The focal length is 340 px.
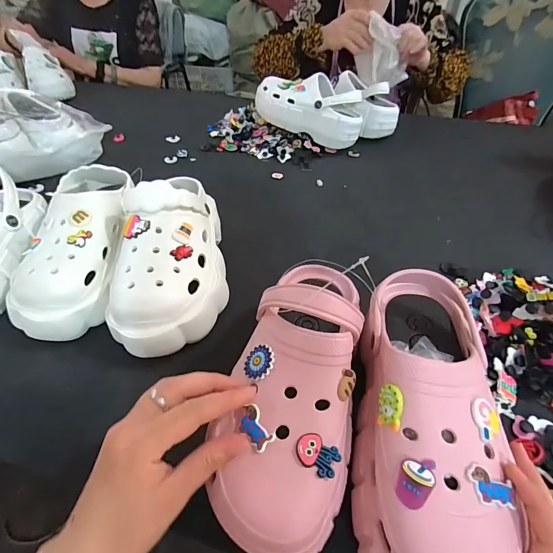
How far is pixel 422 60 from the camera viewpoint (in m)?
0.843

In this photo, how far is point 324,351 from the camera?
25.5 centimetres

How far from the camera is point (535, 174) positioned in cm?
64.5

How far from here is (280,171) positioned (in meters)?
0.688

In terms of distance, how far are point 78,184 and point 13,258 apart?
0.442 ft

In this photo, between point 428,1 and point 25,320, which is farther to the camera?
point 428,1

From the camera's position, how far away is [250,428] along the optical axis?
0.787 ft

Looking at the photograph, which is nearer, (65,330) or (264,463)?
(264,463)

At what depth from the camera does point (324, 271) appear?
0.368 m

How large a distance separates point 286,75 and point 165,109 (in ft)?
1.181

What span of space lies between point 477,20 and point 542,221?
0.999 meters

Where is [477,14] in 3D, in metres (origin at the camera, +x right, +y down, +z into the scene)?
(0.666, -0.868, 1.132)

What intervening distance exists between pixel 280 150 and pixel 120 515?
0.682 meters

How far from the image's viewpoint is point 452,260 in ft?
1.586

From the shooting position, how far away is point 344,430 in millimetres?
243

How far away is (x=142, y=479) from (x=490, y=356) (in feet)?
1.129

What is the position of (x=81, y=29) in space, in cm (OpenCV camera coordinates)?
(-65.8, -83.1, 115.1)

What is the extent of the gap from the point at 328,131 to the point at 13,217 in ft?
1.858

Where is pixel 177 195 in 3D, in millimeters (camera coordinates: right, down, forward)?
(-116, -96, 403)

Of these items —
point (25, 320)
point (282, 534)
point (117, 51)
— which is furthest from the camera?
point (117, 51)

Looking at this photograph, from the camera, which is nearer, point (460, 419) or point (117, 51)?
point (460, 419)

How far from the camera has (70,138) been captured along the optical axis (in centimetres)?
66.6

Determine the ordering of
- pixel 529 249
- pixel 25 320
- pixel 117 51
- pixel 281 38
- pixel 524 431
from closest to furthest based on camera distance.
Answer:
pixel 524 431 < pixel 25 320 < pixel 529 249 < pixel 281 38 < pixel 117 51
